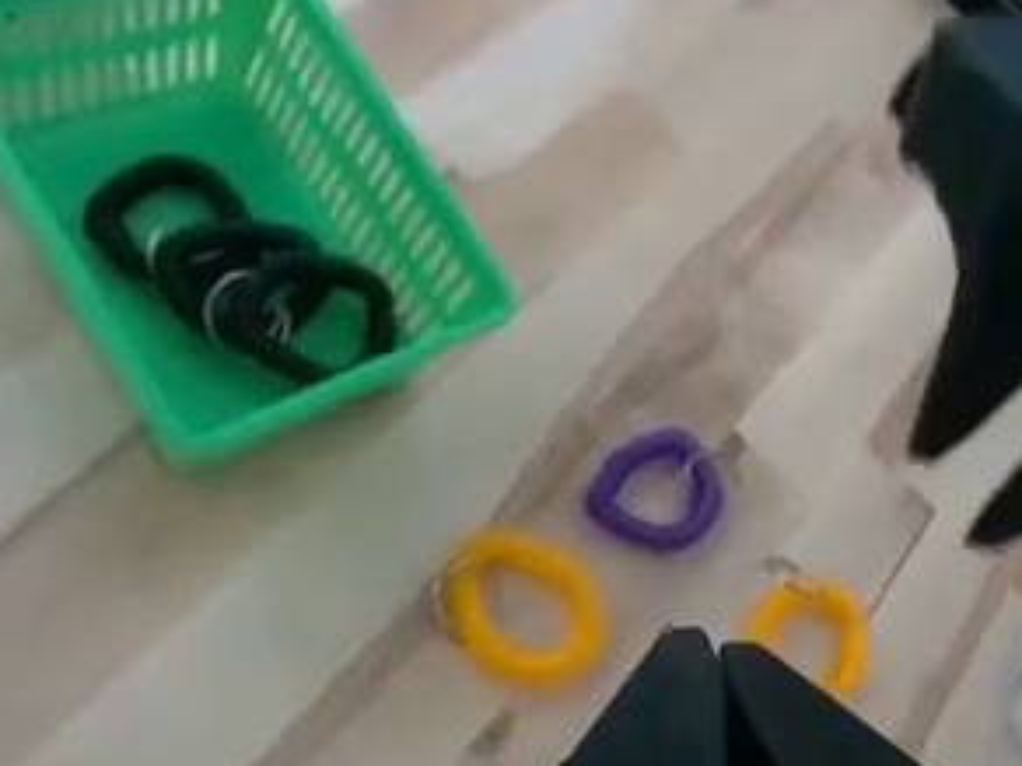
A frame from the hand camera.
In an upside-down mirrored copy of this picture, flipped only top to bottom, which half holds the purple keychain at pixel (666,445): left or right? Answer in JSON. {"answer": "right"}
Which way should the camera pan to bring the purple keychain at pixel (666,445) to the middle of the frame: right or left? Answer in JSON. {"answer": "right"}
